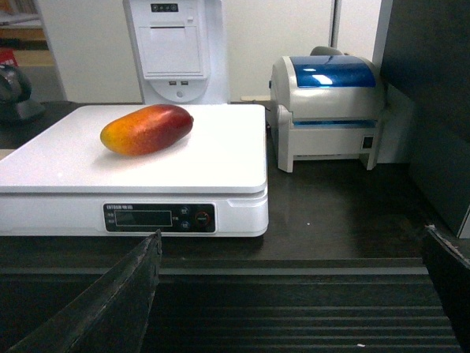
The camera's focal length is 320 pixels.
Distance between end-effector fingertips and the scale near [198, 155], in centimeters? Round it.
34
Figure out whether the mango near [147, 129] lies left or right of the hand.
left
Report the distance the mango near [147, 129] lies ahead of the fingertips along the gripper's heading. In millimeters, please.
297
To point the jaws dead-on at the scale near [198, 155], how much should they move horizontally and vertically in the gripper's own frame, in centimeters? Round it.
left by 9, then down by 13
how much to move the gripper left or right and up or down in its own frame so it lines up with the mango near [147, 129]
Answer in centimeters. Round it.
left by 15, then down by 9
